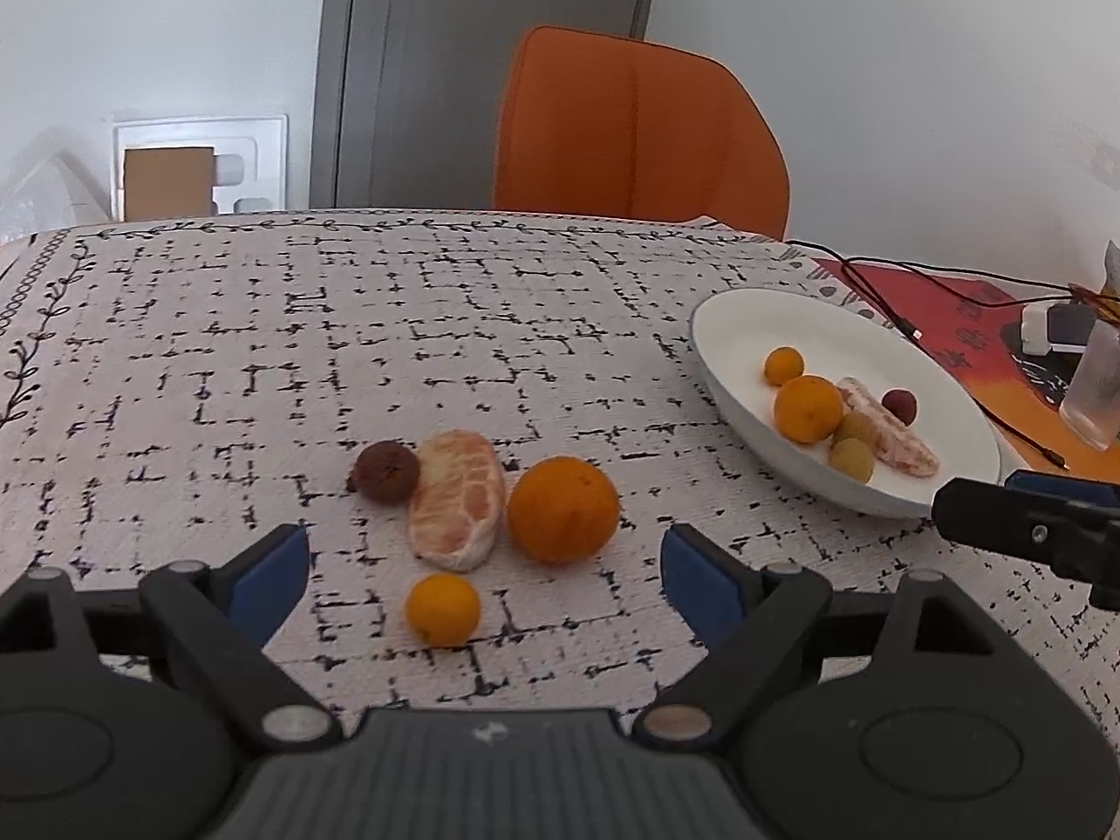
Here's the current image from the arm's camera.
Q: If this photo were mirrored by mistake, on which side of the peeled citrus segment at (458, 500) would the brown round fruit at (845, 453) appear, left or right?
A: left
Q: If the hand sits mid-frame, which side of it, left or right, has less room to spare because of the plate at (739, 327)?
A: right
Q: Which way should the plate at (739, 327) slide to reach the nearer side edge of the photo, left or right?
A: right
Q: Cutting the photo along a vertical line between the brown round fruit at (845, 453) and the peeled citrus segment at (458, 500), which half, left or right, would the peeled citrus segment at (458, 500) end up in?
A: left
